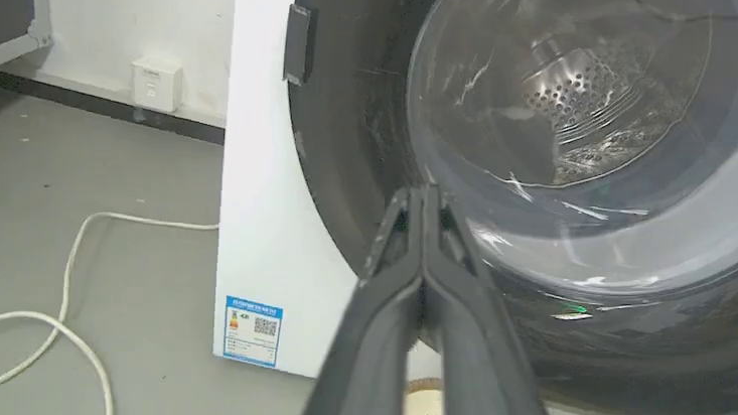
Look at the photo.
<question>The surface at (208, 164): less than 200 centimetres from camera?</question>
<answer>yes</answer>
